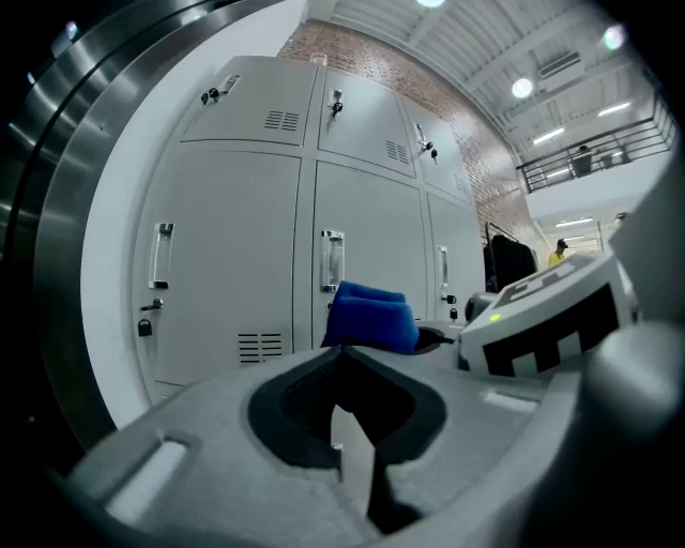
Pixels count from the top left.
Estimate the real-world distance between the point at (x=232, y=236) and the cloth near (x=368, y=314).
=> 23.4 centimetres
Which is nearer to the camera, would you say: the cloth near (x=368, y=314) or the point at (x=359, y=234)?
=> The cloth near (x=368, y=314)
Next: the point at (x=193, y=259) or the point at (x=371, y=321), which is closer to the camera?
=> The point at (x=371, y=321)
The point at (x=232, y=236) is further than the point at (x=423, y=384) by how much?
=> 16.3 centimetres
In this photo, does the point at (x=286, y=172) lie less than 40 centimetres from the point the shot was taken from? Reply YES or NO.
=> YES
Please verify whether the lens is less than 10 centimetres from the point at (x=243, y=228). Reply YES or NO.
=> NO
What is the Euclidean distance between the point at (x=371, y=321) and the point at (x=193, y=259)?
=> 27.2 centimetres
